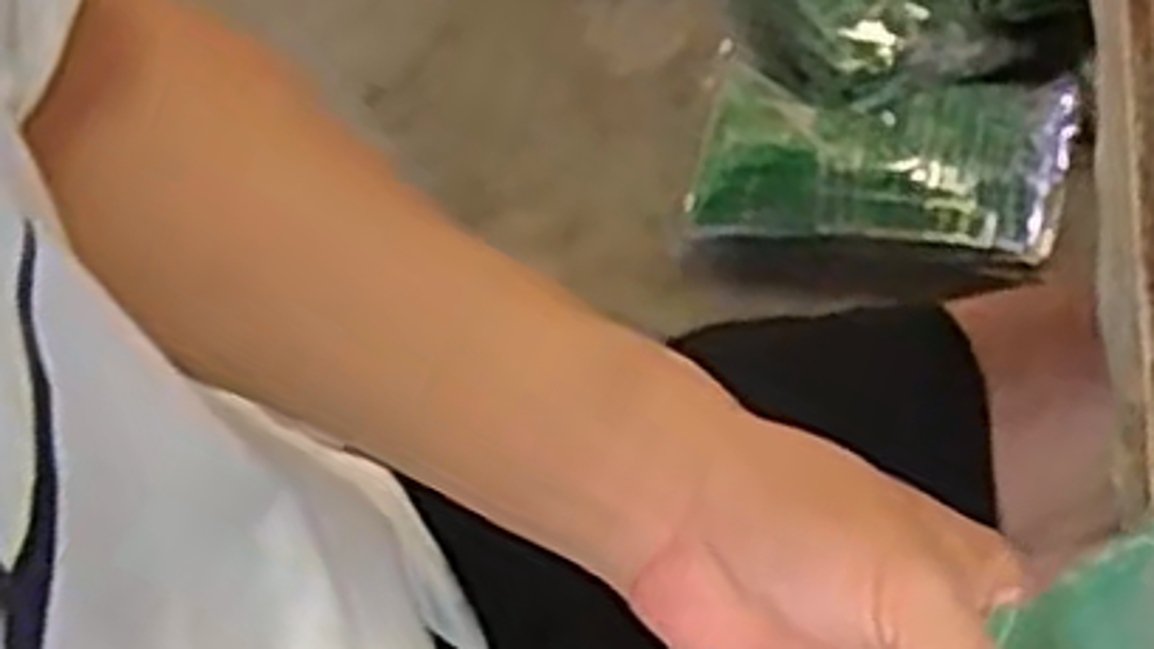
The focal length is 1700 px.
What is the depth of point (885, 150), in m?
1.216
